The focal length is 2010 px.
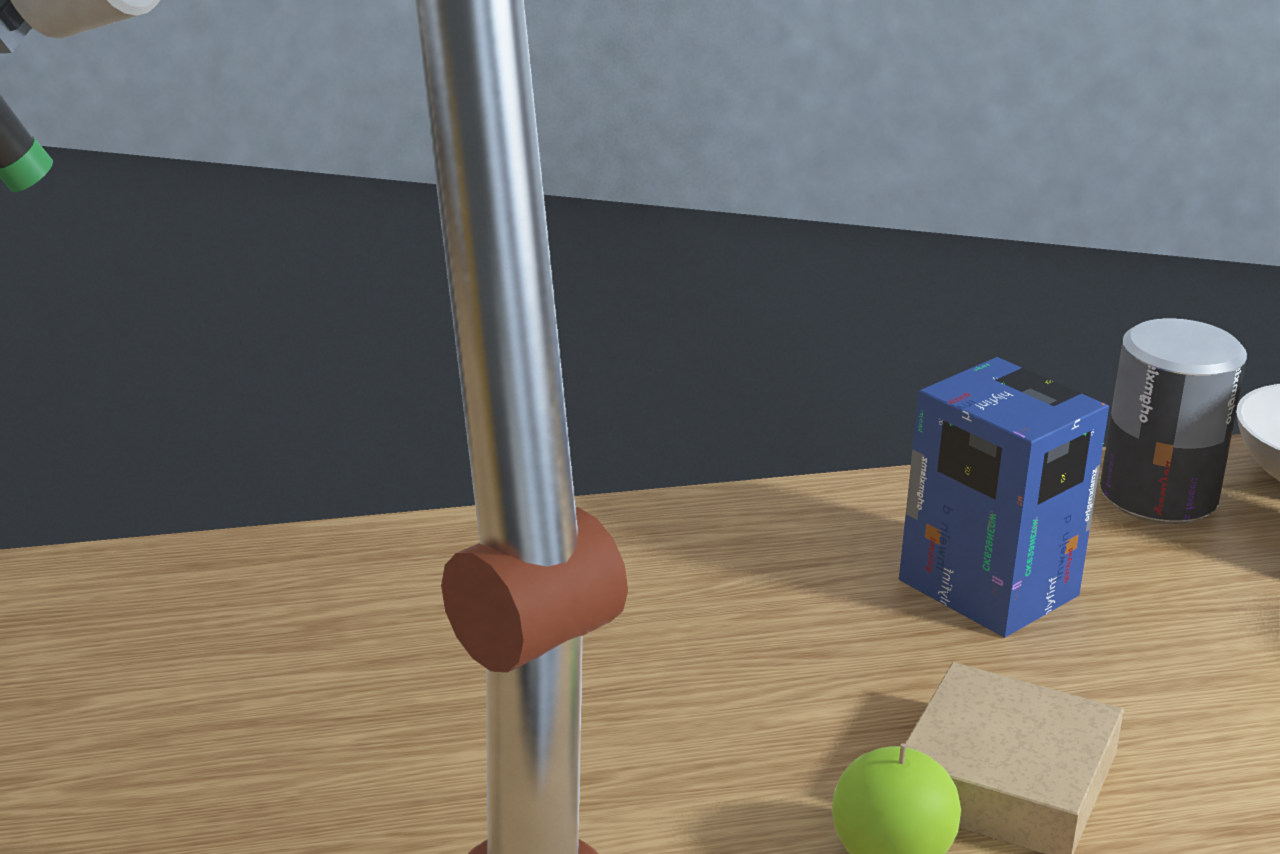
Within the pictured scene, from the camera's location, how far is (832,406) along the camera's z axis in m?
3.22

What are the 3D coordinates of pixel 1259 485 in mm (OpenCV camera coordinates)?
(399, 38, 1294)

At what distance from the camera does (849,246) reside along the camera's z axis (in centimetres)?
381.5

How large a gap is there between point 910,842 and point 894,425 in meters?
2.28

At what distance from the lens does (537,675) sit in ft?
2.68

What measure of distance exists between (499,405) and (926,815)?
0.30m

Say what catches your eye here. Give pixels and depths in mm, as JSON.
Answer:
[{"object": "box", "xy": [1001, 494], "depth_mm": 1096}]

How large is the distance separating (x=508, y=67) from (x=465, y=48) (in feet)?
0.06

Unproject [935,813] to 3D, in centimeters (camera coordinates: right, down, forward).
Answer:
(13.6, 17.7, 92.1)

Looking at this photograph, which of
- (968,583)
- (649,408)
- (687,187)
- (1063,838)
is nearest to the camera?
(1063,838)

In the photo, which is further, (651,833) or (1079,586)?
(1079,586)

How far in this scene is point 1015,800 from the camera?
95.7 centimetres

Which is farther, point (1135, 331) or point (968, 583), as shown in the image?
point (1135, 331)

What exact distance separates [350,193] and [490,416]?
10.757 feet

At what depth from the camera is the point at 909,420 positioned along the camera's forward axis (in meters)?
3.19

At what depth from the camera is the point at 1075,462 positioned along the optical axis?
1108 millimetres

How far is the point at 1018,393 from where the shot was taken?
44.06 inches

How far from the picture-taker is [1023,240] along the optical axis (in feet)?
12.68
